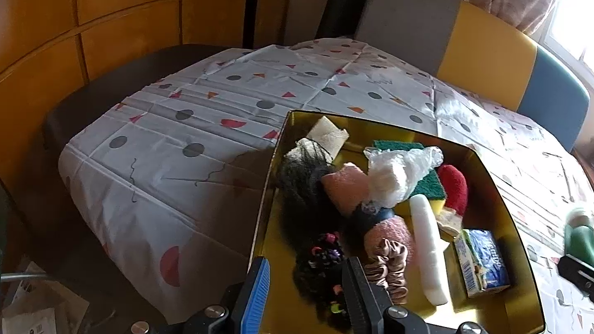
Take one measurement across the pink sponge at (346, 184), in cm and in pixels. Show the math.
Real size ≈ 3.9 cm
Edges: (337, 169), (359, 204)
Size in the image = √((359 - 337)² + (204 - 169)²) = 41 px
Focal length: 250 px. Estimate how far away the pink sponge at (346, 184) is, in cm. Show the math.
Distance = focal length · real size / size in the image = 250 · 3.9 / 41 = 23.8 cm
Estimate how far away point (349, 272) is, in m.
0.10
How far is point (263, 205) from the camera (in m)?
0.20
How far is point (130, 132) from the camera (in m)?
0.31
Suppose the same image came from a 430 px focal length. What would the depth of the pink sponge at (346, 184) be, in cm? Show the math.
Distance = focal length · real size / size in the image = 430 · 3.9 / 41 = 40.9 cm
